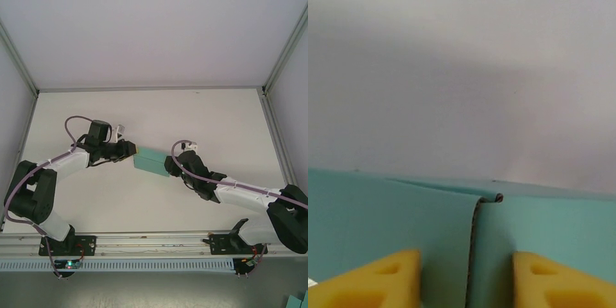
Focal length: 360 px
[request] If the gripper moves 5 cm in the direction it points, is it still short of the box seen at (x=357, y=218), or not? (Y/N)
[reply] N
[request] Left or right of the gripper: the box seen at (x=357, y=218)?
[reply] Left
